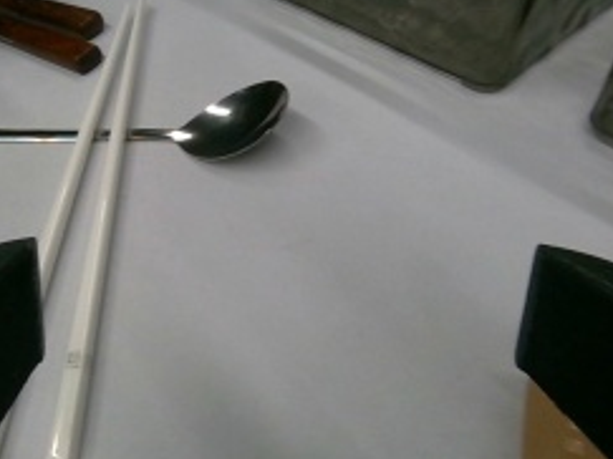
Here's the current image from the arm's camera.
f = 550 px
Query: how far away is the point at x=495, y=419 from the camera in this shot
I need it in cm.
Result: about 14.9 cm
Query: Say which is more distant from the camera: the point at x=240, y=134 or the point at x=485, y=432.
Result: the point at x=240, y=134
Query: Straight-line distance, the point at x=157, y=208 to the point at x=8, y=29? I need it in cm.
Result: about 16.5 cm
Query: What's the camera depth reading for the point at x=8, y=29? I need it in cm.
Result: about 27.7 cm
Query: Pick the nearer of the point at x=331, y=195 and the point at x=435, y=308.
Result: the point at x=435, y=308
Query: If I'm looking through this camera, how far away is the point at x=157, y=208? I need it in cm.
Result: about 20.2 cm
